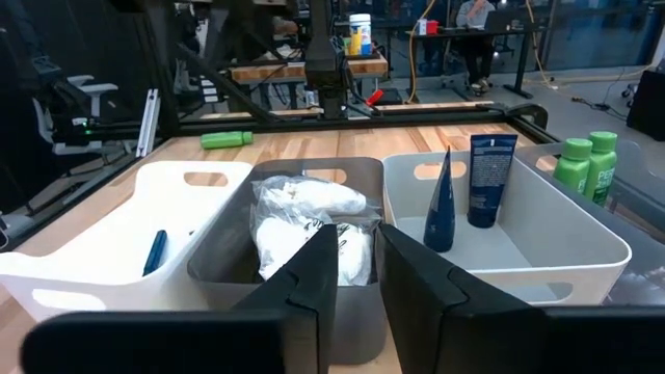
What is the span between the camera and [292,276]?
0.233ft

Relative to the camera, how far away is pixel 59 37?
237.1 cm

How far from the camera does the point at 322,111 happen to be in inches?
29.33

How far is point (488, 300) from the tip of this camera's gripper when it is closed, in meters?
0.052

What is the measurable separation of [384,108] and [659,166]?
2.658m

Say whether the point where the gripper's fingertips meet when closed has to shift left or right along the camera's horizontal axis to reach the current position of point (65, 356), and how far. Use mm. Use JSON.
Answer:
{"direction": "left", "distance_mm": 38}

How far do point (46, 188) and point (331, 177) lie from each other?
10.064 ft

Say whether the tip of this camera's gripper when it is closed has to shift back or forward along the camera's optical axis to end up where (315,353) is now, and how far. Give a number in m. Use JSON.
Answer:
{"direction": "back", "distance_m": 0.049}

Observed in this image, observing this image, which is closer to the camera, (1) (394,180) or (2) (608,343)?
(2) (608,343)

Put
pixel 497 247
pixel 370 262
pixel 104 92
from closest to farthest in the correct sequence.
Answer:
pixel 370 262
pixel 497 247
pixel 104 92

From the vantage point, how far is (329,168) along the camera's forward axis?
368mm

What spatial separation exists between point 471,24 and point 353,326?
4.042 metres

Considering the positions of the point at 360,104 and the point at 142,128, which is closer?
the point at 142,128

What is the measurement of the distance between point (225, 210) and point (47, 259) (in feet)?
0.485

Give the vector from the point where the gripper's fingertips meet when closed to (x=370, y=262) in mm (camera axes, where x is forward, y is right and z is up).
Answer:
(164, 22, -44)

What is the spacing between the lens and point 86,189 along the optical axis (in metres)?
0.526

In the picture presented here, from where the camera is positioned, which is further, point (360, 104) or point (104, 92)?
point (104, 92)

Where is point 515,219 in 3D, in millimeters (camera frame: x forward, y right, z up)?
(340, 187, -35)

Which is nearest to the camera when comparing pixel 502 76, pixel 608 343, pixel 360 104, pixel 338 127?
pixel 608 343

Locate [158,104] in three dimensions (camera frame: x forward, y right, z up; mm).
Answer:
(702, -358, 169)

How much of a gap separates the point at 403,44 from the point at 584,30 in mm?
2377

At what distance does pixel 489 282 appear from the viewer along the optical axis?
0.661ft

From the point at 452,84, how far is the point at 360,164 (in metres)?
4.247

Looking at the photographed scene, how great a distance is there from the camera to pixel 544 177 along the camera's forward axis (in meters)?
0.303

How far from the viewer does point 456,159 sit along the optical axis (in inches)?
14.42

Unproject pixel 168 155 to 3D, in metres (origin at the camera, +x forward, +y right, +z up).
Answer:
(0.654, -0.313, 0.058)

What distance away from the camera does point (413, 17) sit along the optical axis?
151.43 inches
